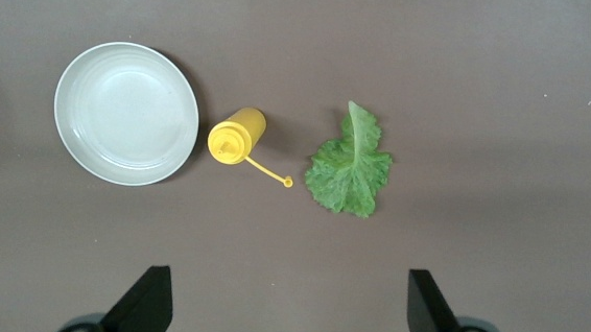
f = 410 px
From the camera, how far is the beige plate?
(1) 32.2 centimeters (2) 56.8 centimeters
(2)
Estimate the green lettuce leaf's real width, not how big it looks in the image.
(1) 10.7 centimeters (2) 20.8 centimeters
(1)
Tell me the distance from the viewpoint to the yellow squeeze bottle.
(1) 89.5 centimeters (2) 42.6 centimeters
(2)
